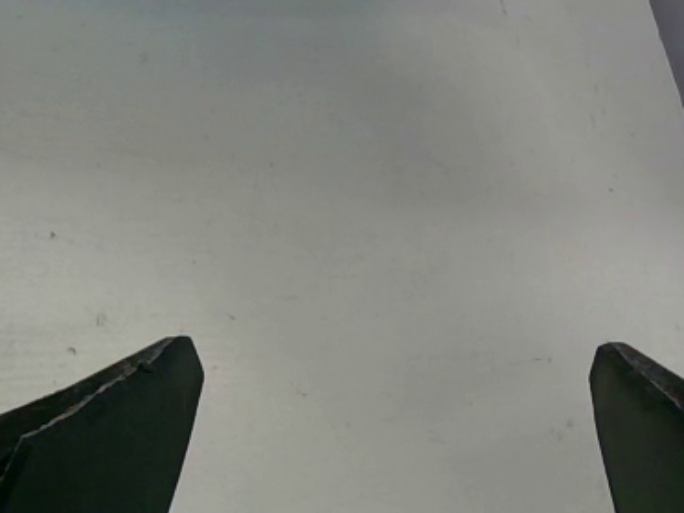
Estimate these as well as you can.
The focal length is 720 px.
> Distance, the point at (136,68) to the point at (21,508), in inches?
13.8 inches
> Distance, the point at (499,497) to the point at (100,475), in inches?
15.2 inches
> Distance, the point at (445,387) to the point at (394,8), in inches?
11.2 inches
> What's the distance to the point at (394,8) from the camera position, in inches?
21.4 inches
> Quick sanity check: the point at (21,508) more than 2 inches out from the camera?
yes
